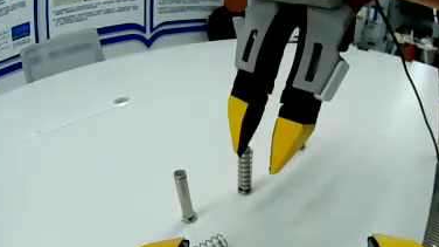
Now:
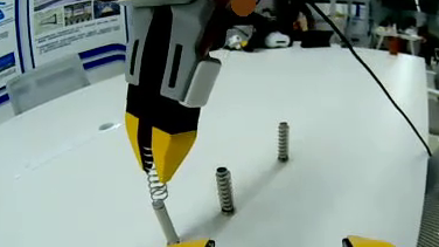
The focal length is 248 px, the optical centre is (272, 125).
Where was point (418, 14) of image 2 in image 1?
[435, 25]
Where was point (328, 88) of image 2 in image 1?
[344, 86]
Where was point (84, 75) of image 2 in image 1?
[100, 50]
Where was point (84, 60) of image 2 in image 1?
[101, 36]
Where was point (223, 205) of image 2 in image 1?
[241, 184]
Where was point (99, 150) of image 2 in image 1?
[114, 123]
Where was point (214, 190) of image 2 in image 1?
[235, 168]
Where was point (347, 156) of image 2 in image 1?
[361, 152]
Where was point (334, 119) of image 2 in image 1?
[350, 117]
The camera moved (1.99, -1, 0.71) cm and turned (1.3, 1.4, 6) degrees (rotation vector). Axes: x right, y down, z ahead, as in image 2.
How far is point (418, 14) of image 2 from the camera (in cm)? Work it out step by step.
Match in image 1: (435, 25)
Lens distortion: too large to triangulate
Estimated depth ≈ 378.1 cm
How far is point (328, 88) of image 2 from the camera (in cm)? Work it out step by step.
Match in image 1: (344, 86)
Lens distortion: small
Without the rotation = (344, 86) rotated by (-1.3, -1.4, -6) degrees = (333, 85)
Parallax in x = 333 − 328 = 5 px, too small to triangulate
Estimated depth ≈ 68.2 cm
